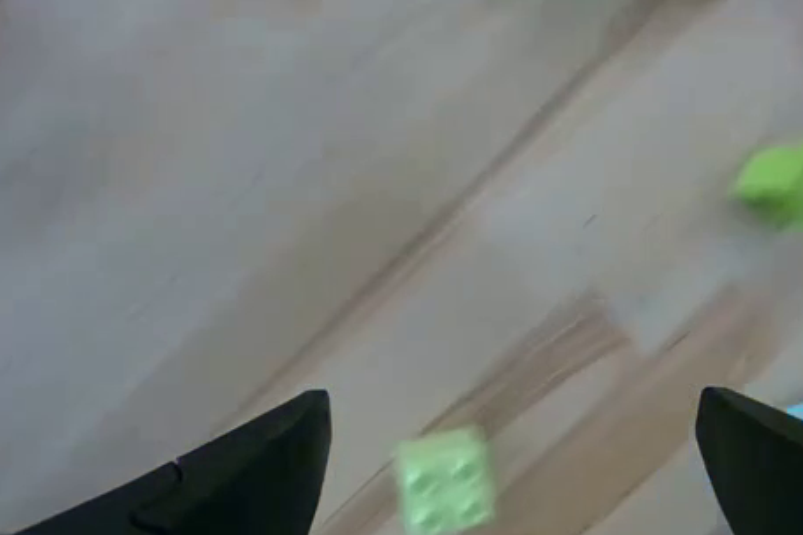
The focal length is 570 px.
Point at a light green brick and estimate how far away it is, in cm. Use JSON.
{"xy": [441, 463], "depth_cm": 20.7}
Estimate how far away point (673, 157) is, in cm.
22.1
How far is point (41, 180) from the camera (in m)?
0.19
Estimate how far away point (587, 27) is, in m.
0.20
